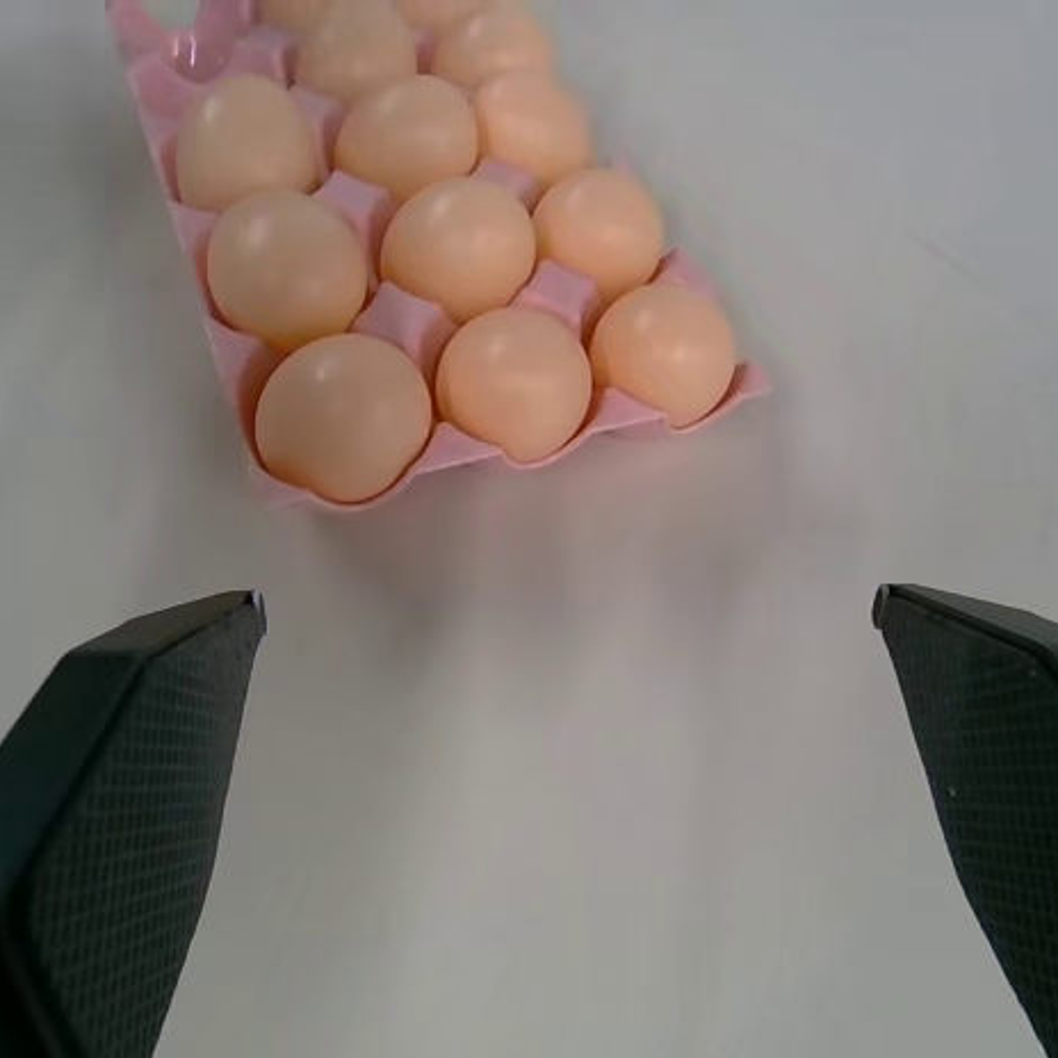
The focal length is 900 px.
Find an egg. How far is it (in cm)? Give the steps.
Position in the image: (343, 420)
Opposite edges: (270, 383), (420, 448)
Apparent size = √((420 - 270)² + (448 - 383)²) = 163 px
True size ≈ 3.6 cm
Distance from the camera = focal length · true size / apparent size = 900 · 3.6 / 163 = 19.9 cm
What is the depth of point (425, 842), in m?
0.175
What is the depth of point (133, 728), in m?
0.068
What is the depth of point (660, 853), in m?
0.179
